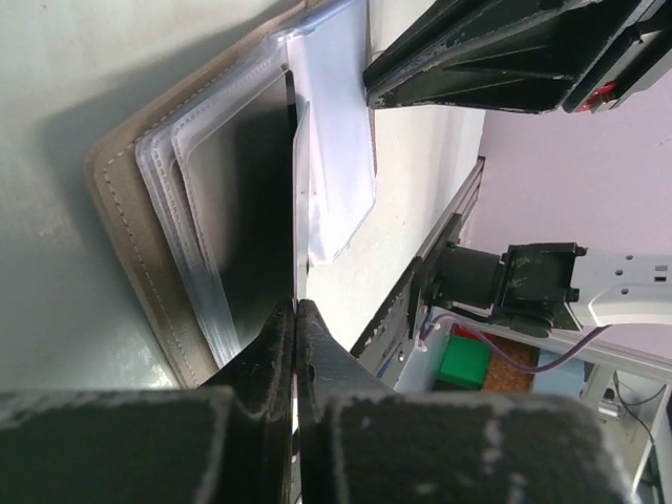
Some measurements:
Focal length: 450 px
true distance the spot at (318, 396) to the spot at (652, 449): 1.16 metres
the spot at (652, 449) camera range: 0.96 metres
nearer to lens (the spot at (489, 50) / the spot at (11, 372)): the spot at (11, 372)
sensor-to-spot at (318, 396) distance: 0.07 metres
